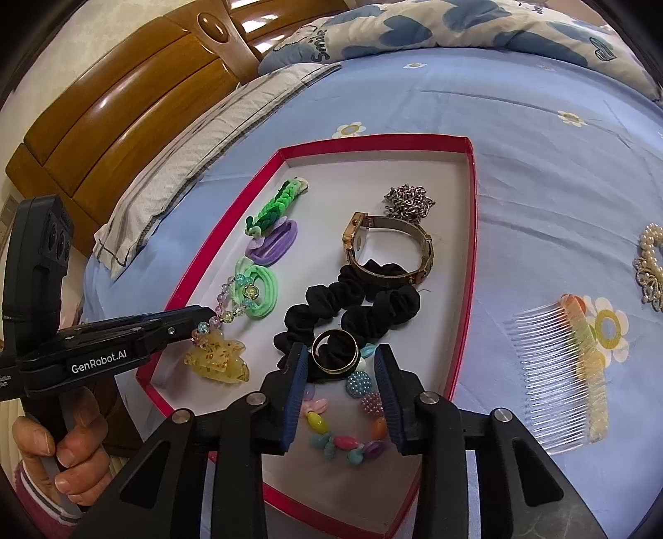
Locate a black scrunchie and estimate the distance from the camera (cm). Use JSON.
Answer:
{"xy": [352, 307], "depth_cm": 13.6}

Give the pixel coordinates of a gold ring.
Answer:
[335,350]

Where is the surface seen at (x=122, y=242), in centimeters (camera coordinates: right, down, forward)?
(-40.5, -8.0, 35.0)

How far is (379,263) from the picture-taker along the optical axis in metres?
0.17

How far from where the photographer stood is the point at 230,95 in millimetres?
628

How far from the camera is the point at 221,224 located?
219 mm

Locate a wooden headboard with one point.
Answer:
(124, 103)

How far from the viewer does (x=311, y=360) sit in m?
0.12

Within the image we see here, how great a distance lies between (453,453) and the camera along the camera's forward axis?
5.1 centimetres

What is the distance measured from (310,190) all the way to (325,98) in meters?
0.31

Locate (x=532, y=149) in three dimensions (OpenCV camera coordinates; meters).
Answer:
(0.194, -0.134, 0.171)

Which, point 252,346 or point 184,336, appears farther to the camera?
point 252,346

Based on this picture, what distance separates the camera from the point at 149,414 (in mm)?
162

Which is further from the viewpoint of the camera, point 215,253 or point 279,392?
point 215,253

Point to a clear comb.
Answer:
(559,373)

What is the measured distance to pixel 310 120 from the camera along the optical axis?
351 mm

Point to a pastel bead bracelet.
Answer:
(347, 443)

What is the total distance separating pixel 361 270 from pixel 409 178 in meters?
0.11

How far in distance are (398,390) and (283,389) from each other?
0.04 m

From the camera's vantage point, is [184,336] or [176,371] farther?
[176,371]

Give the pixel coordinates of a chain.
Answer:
(410,198)

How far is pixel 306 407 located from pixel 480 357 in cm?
9.6

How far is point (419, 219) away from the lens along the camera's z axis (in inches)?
6.90
